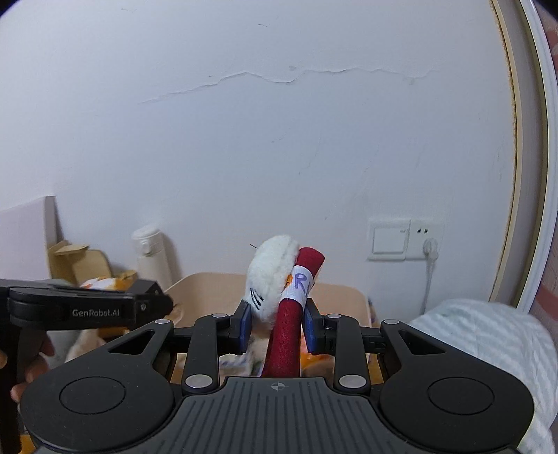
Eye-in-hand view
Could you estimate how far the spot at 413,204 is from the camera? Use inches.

approximately 18.7 inches

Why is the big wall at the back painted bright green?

The wall isn't green; it's a pale, whitish colour.

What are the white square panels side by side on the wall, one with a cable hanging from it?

A light switch and a socket

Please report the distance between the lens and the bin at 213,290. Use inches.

approximately 17.5 inches

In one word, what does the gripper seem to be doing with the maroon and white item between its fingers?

Holding

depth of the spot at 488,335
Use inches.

approximately 12.3 inches

